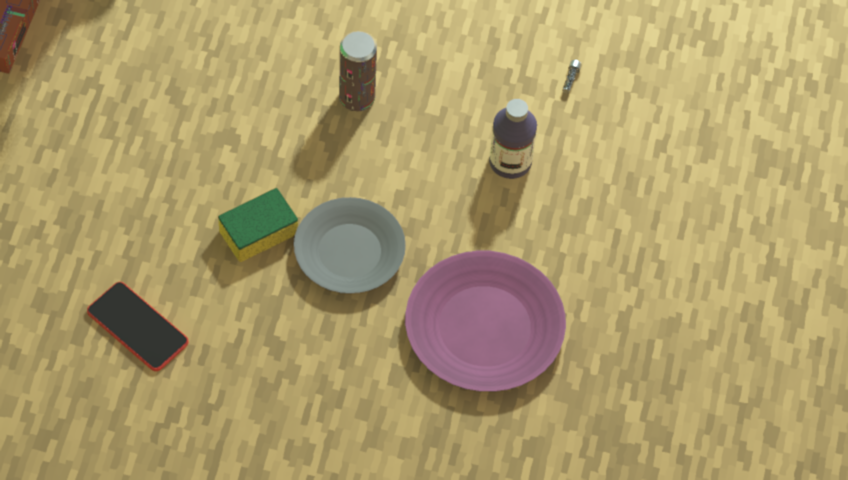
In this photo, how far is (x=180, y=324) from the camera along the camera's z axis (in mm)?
3288

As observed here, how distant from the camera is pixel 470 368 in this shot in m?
3.262

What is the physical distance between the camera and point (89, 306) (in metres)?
3.288

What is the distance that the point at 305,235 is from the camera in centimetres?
335.2

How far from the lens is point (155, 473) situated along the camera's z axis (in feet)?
10.403

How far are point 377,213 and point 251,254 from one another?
188 millimetres

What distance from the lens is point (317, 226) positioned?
11.039 ft

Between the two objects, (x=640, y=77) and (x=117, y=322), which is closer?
(x=117, y=322)

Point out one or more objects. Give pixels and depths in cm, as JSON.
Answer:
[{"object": "sponge", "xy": [258, 224], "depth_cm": 332.8}, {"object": "phone", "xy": [137, 326], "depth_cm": 327.5}]

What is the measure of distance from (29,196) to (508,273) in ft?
2.255

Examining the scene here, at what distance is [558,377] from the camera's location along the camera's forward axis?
3.268m

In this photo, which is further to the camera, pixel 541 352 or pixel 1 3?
pixel 1 3

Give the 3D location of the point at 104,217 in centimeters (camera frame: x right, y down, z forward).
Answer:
(-45.1, -3.2, 337.2)

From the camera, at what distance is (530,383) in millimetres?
3262

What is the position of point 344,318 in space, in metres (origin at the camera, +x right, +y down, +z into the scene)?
(-0.110, 0.109, 3.303)

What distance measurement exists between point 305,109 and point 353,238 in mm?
232

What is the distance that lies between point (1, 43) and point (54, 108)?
12.3cm
